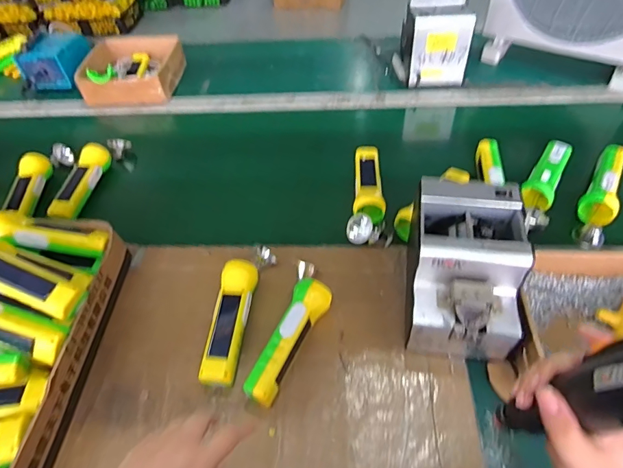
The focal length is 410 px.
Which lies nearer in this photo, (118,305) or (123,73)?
(118,305)

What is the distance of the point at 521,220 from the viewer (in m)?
0.48

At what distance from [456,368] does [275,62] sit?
834 mm

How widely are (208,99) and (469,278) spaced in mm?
728

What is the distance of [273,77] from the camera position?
102.6cm

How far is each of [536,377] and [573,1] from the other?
2.861ft

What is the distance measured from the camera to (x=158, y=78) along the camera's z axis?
92.1cm

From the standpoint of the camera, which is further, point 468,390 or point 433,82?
point 433,82

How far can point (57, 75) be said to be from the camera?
977 millimetres

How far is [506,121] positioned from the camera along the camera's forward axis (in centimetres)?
105.5

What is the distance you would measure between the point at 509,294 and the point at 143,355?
48.3 centimetres

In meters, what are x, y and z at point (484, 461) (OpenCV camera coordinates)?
(0.190, 0.249, 0.442)

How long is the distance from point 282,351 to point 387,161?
67.6cm

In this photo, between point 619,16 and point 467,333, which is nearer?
point 467,333

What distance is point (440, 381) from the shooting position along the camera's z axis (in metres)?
0.50

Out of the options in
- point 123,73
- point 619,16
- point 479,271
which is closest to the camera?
point 479,271

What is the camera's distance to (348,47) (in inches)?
39.80

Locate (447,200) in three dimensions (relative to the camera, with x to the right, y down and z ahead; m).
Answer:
(0.171, -0.042, 0.507)

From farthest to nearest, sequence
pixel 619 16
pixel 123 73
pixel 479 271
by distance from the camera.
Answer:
pixel 123 73, pixel 619 16, pixel 479 271

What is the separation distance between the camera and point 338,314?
571 millimetres

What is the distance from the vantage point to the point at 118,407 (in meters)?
0.51

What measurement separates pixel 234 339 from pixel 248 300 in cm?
5.8

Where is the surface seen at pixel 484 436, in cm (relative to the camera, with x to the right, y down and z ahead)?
(19.7, 23.0, 45.8)
